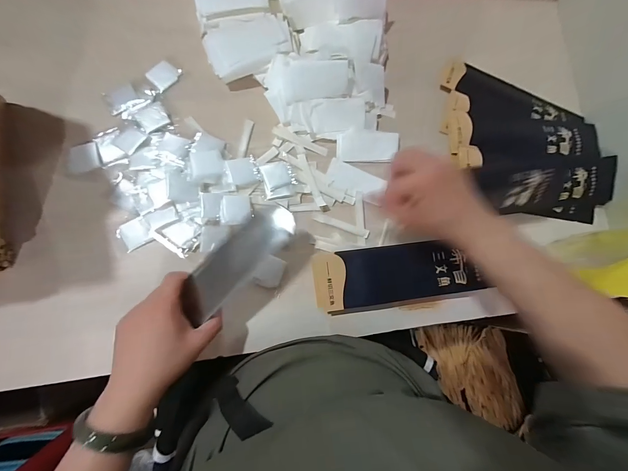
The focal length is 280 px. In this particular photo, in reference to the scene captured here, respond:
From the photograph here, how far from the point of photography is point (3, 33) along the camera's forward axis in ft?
1.439

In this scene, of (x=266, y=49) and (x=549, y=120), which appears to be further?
(x=549, y=120)

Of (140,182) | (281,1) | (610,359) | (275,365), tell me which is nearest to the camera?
(610,359)

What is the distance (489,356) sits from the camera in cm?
72.7

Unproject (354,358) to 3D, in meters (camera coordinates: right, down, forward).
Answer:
(0.051, 0.153, 0.347)

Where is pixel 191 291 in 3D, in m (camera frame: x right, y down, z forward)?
(-0.149, 0.068, 0.336)

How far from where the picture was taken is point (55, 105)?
0.415 metres

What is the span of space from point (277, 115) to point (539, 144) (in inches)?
17.41

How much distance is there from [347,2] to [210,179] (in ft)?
1.126

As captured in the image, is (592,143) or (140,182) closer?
(140,182)

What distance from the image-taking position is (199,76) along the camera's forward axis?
43.5cm

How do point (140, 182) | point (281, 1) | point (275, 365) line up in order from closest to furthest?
point (275, 365) → point (140, 182) → point (281, 1)

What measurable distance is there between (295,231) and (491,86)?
1.479 feet

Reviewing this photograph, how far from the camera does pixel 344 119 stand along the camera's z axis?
42.9 centimetres

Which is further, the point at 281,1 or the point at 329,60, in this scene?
the point at 281,1

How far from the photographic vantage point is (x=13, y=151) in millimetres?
382

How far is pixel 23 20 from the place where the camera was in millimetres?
437

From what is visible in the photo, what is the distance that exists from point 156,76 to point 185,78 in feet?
0.134

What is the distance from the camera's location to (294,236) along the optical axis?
415 millimetres

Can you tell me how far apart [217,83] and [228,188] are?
0.175m

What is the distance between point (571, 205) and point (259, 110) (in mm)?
536

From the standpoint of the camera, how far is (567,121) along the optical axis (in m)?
0.480

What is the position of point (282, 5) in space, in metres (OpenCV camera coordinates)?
(-0.051, -0.365, 0.439)
